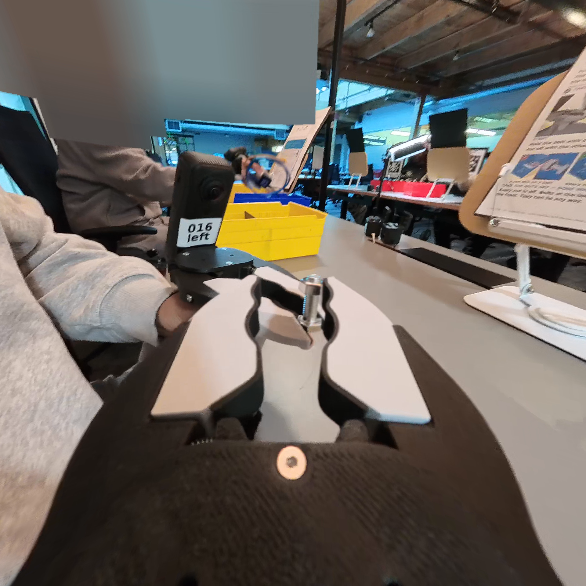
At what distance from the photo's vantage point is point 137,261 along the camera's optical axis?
0.31m

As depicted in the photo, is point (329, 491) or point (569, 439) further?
point (569, 439)

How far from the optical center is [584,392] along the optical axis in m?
0.26

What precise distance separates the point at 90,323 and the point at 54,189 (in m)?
0.95

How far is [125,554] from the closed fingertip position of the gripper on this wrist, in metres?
0.12

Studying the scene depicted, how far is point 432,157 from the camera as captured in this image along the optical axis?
189.0 cm

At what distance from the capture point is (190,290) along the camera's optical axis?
0.578 feet

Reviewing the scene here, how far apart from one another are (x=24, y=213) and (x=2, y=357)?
0.17 metres

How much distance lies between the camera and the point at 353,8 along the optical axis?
4066mm

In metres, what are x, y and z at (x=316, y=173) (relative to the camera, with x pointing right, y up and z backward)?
(0.434, 2.185, -4.506)

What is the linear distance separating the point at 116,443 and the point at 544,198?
47.9cm

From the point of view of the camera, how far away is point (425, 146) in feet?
6.57

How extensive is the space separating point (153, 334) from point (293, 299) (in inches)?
6.69

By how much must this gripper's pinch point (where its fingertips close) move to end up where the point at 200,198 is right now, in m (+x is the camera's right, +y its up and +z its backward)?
(-0.077, 0.072, -0.060)

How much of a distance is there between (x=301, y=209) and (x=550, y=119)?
0.48m

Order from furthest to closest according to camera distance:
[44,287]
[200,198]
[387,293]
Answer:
1. [387,293]
2. [44,287]
3. [200,198]

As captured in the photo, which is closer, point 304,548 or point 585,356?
point 304,548

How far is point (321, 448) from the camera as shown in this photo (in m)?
0.05

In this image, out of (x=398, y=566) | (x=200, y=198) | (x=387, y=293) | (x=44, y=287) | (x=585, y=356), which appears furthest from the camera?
(x=387, y=293)

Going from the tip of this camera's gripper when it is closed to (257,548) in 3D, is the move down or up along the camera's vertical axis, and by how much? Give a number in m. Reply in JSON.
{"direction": "down", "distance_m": 0.048}

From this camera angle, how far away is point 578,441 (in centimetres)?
21.2

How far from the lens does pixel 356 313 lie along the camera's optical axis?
10.1cm

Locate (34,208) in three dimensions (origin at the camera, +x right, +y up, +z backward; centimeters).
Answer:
(-30.4, 9.9, -28.9)

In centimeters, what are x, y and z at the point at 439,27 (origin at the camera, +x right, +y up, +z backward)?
(277.1, 502.6, -464.6)

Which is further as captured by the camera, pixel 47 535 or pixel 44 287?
pixel 44 287

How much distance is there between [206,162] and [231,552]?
0.706ft

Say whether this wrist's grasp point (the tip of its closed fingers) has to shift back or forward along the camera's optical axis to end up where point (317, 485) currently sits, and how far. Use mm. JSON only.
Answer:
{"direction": "back", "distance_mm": 98}
